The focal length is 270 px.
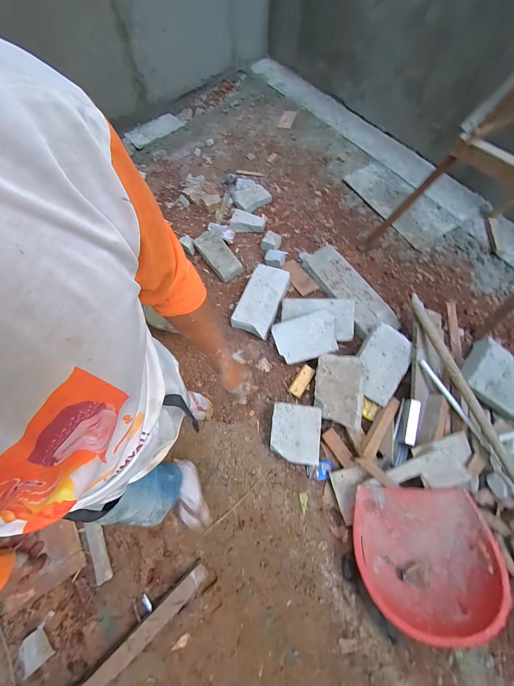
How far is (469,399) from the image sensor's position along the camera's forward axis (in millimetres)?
1135

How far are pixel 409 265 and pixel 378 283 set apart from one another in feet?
0.81

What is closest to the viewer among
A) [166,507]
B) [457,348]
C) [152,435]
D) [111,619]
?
[152,435]

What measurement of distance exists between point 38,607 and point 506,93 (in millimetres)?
2441

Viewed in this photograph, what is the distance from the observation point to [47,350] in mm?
149

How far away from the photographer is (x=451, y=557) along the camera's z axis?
109.5 centimetres

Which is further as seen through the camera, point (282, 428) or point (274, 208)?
point (274, 208)

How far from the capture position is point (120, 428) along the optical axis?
0.29m

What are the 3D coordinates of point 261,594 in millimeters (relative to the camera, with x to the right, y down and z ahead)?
(12, 961, 1065)

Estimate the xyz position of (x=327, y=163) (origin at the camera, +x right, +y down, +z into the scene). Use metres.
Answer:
(0.540, -1.397, 2.034)

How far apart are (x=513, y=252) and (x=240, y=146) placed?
2092 millimetres

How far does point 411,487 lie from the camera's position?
41.92 inches

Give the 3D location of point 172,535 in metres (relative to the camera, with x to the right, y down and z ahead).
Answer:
(-0.352, 0.782, 1.106)

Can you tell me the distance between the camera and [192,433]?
122.2cm

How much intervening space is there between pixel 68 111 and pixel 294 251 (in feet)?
5.37

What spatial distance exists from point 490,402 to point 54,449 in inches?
60.33

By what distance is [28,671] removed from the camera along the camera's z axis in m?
0.95

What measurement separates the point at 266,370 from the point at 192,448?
500mm

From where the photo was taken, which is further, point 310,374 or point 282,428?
point 310,374

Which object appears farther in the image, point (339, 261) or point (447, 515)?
point (339, 261)

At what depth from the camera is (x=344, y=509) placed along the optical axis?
1.12 m

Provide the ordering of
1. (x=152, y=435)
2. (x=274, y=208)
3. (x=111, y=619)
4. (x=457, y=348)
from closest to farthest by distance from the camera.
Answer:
(x=152, y=435) → (x=111, y=619) → (x=457, y=348) → (x=274, y=208)

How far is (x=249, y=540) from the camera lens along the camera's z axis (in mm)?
1145
